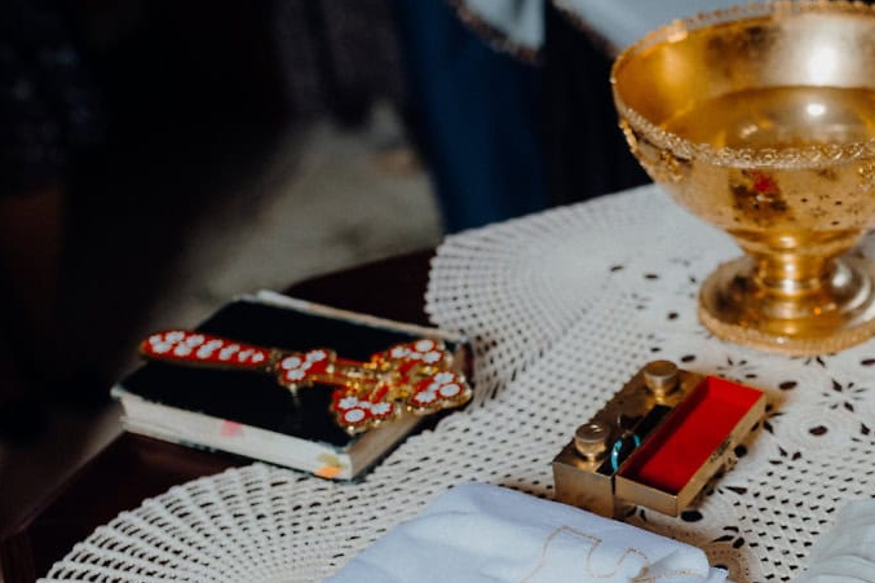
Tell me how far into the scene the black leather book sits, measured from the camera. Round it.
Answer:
45 in
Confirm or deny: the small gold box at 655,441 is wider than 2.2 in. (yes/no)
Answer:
yes
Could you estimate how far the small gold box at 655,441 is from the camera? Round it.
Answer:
43 in
